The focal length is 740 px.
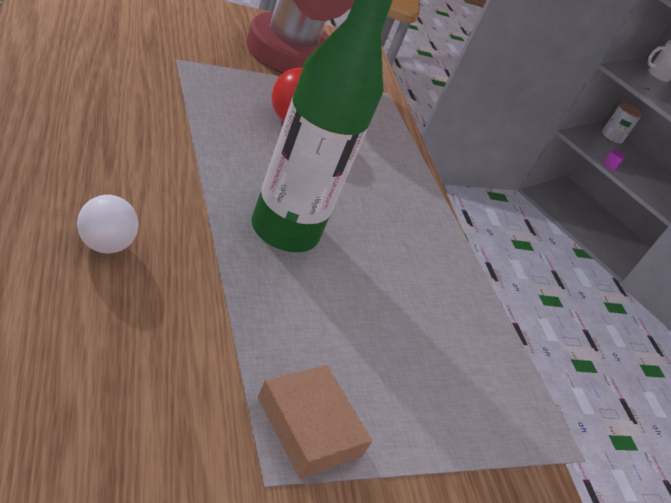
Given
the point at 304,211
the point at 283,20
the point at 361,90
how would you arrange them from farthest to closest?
the point at 283,20 → the point at 304,211 → the point at 361,90

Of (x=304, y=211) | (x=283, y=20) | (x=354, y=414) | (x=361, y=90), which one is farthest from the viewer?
(x=283, y=20)

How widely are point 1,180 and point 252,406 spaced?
328 mm

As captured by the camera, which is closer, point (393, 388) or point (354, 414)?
point (354, 414)

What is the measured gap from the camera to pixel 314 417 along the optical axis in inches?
23.00

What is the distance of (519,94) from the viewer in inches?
83.70

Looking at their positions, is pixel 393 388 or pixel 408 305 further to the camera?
pixel 408 305

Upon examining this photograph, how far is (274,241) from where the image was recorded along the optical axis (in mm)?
749

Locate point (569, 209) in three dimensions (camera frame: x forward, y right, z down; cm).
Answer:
(243.4, 77.1, -14.0)

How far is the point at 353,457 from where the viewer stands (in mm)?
593

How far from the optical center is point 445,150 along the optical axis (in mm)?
2202

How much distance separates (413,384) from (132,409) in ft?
0.837

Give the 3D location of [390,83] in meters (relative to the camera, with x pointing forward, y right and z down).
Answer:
(1.112, 0.083, -0.253)

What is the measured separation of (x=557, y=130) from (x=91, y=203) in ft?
6.193

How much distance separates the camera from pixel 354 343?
0.693m

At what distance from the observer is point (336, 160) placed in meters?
0.685

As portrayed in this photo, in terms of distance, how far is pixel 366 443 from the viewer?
58.6 centimetres

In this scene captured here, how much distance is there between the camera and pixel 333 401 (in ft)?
1.977

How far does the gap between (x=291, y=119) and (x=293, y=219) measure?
10.2cm

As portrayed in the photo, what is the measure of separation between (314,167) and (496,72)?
1.493m

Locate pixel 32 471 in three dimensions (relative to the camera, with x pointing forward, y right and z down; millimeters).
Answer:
(506, -208, 151)

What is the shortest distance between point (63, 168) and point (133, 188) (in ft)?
0.231
